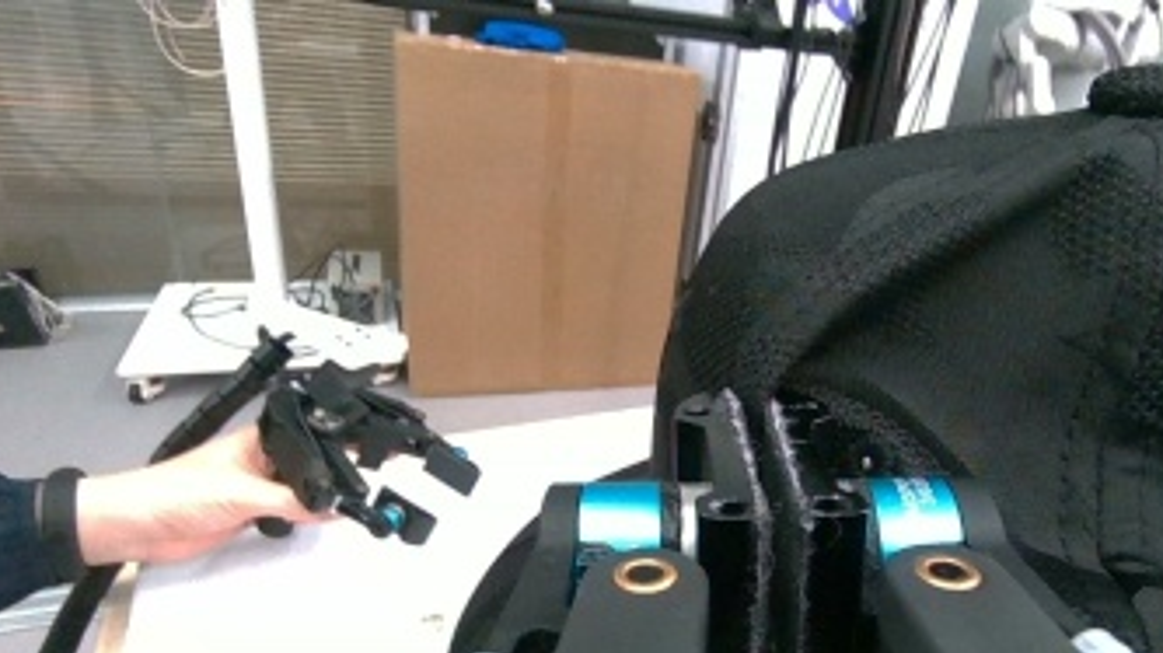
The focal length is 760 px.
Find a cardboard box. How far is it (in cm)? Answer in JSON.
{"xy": [543, 137], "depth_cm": 182.6}
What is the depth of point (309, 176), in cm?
203.9
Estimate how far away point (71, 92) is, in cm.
185.7
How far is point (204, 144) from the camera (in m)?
2.003
